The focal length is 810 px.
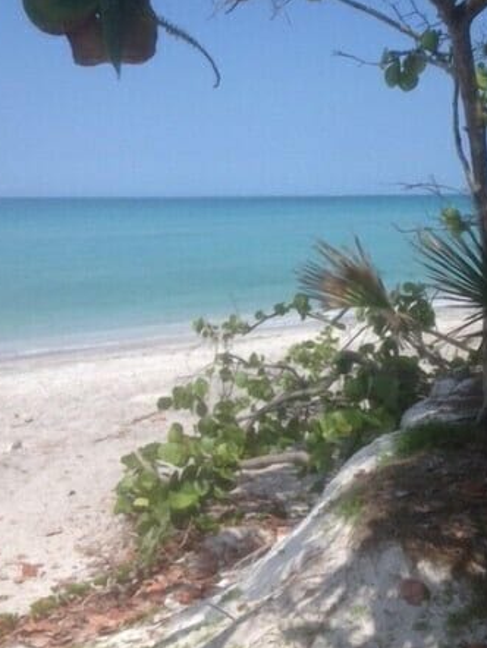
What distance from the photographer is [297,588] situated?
279 centimetres

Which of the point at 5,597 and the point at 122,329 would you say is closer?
the point at 5,597

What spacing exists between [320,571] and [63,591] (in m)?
1.83

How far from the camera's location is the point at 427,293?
503 centimetres

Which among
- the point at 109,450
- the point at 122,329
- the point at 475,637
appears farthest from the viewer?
the point at 122,329

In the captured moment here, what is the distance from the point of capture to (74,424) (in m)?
7.28

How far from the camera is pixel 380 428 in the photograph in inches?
174

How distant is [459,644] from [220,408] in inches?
121

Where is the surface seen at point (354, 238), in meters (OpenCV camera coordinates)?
(0.52, -0.40, 3.78)

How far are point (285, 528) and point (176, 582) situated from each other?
70 centimetres

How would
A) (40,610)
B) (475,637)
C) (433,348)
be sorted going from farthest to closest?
(433,348), (40,610), (475,637)

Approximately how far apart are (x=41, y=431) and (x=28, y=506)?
1884mm

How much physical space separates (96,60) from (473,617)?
6.44 ft

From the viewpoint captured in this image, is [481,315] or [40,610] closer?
[481,315]

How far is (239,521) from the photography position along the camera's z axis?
4.52 meters

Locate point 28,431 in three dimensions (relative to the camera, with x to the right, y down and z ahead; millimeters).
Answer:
(-1855, 933, 7140)

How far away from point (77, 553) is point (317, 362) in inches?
82.0

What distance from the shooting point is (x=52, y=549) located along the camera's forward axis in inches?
184

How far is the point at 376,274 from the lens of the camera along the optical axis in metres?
3.79

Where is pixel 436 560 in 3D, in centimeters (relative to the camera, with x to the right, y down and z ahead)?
(62, 77, 261)

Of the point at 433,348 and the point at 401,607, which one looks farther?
the point at 433,348

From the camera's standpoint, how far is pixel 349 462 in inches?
148

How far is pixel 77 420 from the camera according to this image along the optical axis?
7.45 metres
